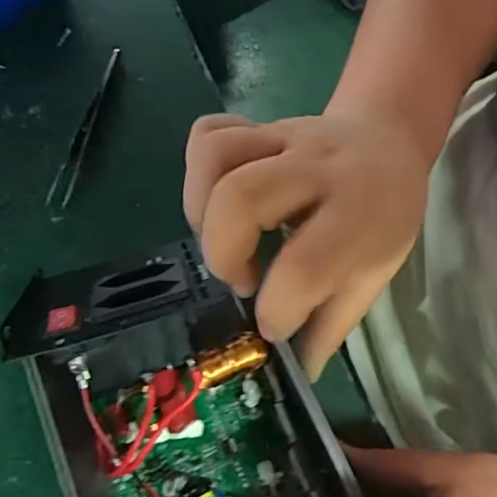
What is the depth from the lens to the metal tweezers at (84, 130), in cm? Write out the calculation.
Edge pixels: (118, 47), (56, 201)
Actual size parallel to the image plane ≈ 10.4 cm
Size in pixels = √((118 − 56)² + (201 − 47)²) = 166 px
Focal length ≈ 470 px
Distance from the camera = focal length × actual size / size in pixels = 470 × 10.4 / 166 = 29.4 cm
